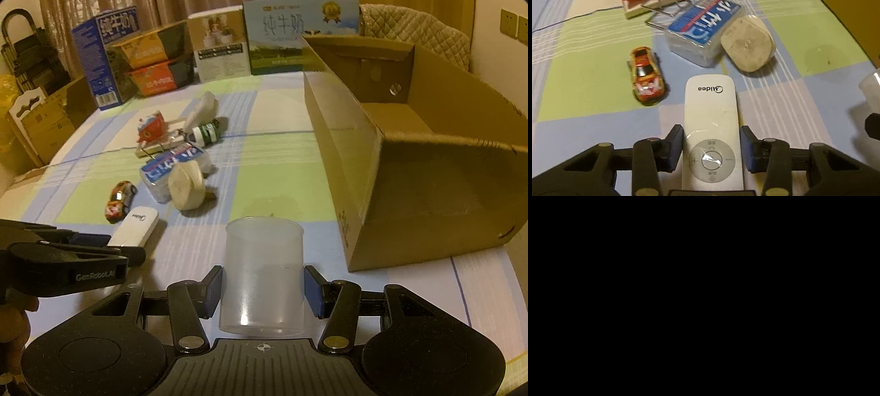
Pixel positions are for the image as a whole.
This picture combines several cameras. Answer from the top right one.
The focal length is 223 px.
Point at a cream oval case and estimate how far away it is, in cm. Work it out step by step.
Pixel: (747, 47)
Opposite edges: (733, 21), (765, 65)
Apparent span = √((765 − 733)² + (65 − 21)²) = 54 px
Actual span ≈ 5.0 cm
Distance = focal length × actual span ÷ apparent span = 223 × 5.0 ÷ 54 = 20.6 cm
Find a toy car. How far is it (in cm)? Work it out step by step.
Pixel: (646, 73)
Opposite edges: (631, 81), (660, 70)
Apparent span = √((660 − 631)² + (81 − 70)²) = 31 px
Actual span ≈ 3.0 cm
Distance = focal length × actual span ÷ apparent span = 223 × 3.0 ÷ 31 = 21.6 cm
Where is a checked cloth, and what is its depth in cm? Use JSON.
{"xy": [569, 66], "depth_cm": 23.1}
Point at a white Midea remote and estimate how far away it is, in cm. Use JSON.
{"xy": [711, 123], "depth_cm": 15.7}
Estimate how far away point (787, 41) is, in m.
0.247
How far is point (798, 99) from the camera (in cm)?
20.1
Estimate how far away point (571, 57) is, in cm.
24.0
